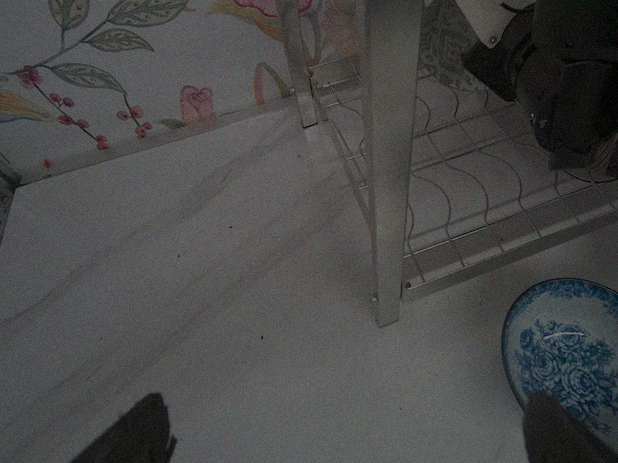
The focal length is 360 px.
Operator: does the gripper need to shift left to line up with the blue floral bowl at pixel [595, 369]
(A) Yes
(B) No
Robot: (B) No
